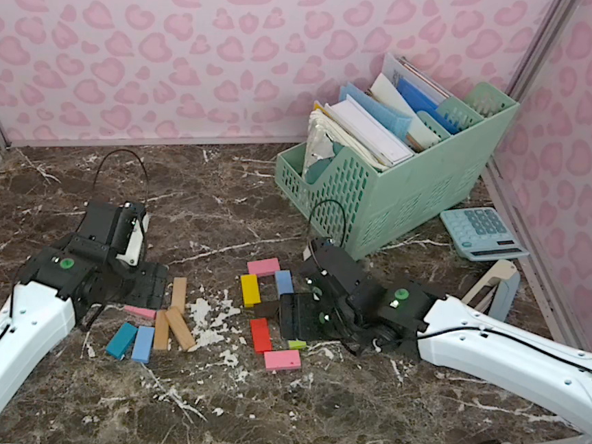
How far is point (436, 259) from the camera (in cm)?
102.5
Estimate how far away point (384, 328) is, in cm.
57.2
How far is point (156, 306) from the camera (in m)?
0.74
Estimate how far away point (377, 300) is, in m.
0.63
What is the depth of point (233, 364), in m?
0.90
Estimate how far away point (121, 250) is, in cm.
65.1
